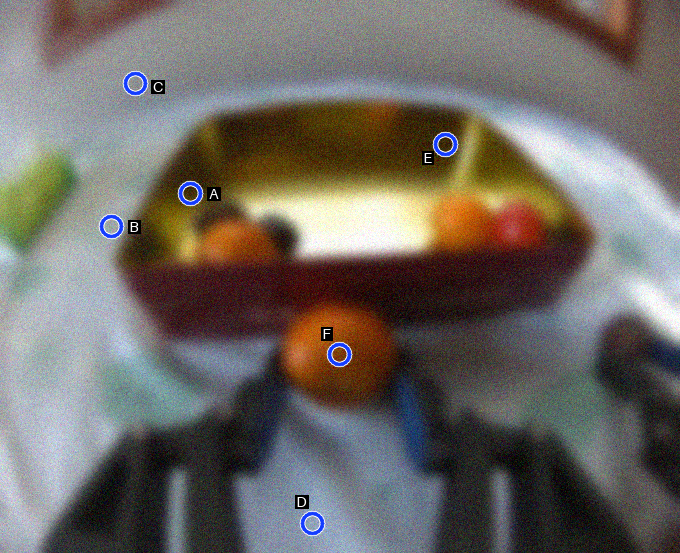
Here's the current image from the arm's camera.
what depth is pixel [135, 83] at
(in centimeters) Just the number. 44.3
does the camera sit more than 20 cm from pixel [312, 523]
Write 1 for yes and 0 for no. 0
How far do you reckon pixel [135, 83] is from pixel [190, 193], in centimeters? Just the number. 57.5
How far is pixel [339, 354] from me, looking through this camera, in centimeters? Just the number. 9.3
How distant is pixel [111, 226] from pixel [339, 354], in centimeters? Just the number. 22.3
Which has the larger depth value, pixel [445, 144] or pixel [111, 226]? pixel [445, 144]
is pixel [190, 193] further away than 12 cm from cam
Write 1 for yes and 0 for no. 1
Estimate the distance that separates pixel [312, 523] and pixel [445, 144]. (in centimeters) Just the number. 29.0
